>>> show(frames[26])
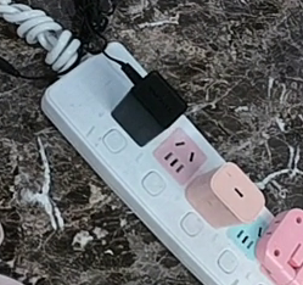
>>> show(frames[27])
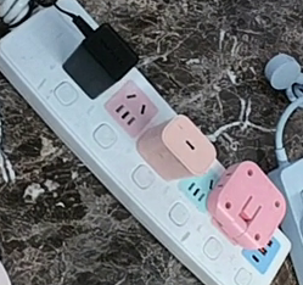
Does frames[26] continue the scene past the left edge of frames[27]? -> yes
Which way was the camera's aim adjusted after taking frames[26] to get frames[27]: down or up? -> down
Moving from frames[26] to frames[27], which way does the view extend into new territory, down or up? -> down
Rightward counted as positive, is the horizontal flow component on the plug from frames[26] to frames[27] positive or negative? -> negative
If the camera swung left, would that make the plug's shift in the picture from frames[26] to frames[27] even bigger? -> no
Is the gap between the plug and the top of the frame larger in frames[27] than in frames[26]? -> no
